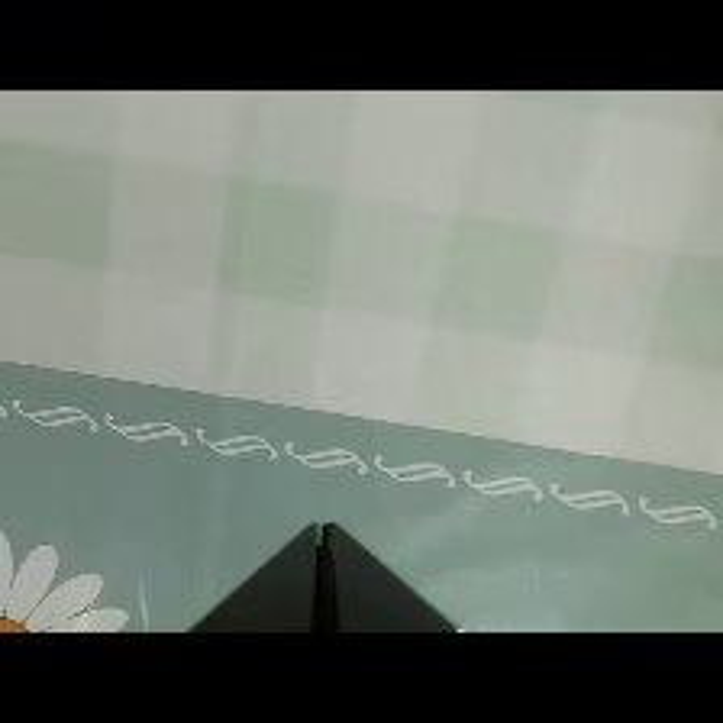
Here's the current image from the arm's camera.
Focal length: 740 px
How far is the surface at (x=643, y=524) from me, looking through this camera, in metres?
Its depth is about 0.321 m.
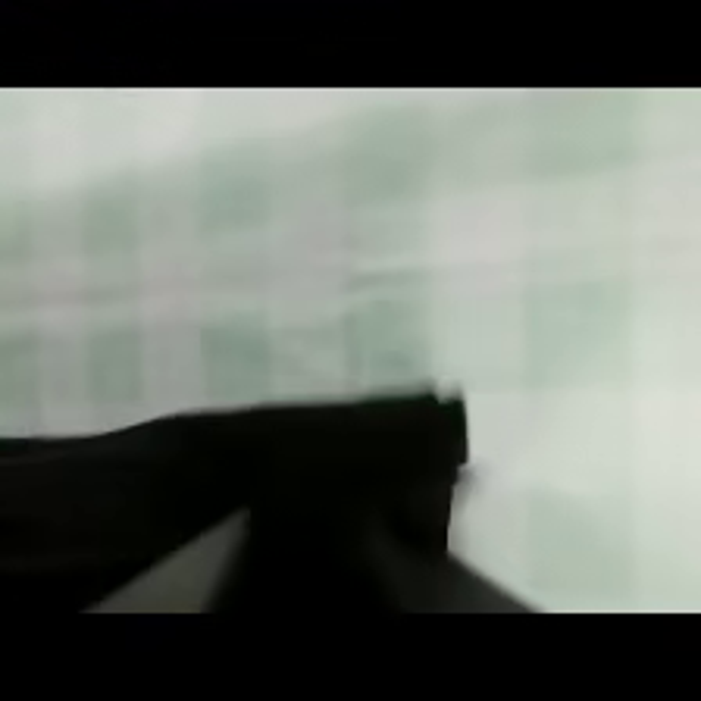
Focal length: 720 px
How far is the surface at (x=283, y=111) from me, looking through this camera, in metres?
Its depth is about 0.335 m.
